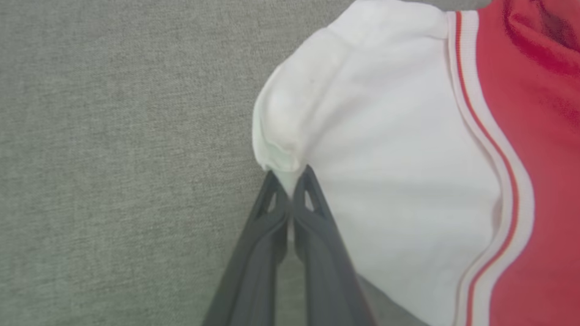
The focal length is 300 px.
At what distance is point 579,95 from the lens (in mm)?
153

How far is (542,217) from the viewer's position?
13.8 cm

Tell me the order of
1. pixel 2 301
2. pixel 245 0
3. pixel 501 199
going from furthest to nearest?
pixel 245 0
pixel 501 199
pixel 2 301

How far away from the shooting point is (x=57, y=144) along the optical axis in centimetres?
13.8

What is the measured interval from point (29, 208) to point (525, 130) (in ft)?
0.783

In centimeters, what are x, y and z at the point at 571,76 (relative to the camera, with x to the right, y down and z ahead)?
(15.8, -4.8, 15.6)

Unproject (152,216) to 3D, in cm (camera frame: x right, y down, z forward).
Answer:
(-5.9, 2.3, 13.1)

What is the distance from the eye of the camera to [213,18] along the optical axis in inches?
6.61

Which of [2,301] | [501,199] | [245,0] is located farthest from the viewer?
[245,0]

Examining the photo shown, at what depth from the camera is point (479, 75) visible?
160 mm

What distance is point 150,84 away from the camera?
0.495 ft

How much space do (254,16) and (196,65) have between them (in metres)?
0.046

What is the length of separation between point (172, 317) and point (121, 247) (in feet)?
0.115

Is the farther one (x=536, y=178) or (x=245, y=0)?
(x=245, y=0)

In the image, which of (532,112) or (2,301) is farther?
(532,112)

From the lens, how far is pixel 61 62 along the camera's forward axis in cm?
15.4

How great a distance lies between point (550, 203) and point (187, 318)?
174 mm

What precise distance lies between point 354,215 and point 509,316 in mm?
81

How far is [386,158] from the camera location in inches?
5.62

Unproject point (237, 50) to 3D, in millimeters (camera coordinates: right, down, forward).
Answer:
(-28, -61, 161)

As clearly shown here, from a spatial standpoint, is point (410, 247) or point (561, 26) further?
point (561, 26)

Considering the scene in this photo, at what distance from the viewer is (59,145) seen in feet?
0.454

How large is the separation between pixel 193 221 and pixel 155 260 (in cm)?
2.1
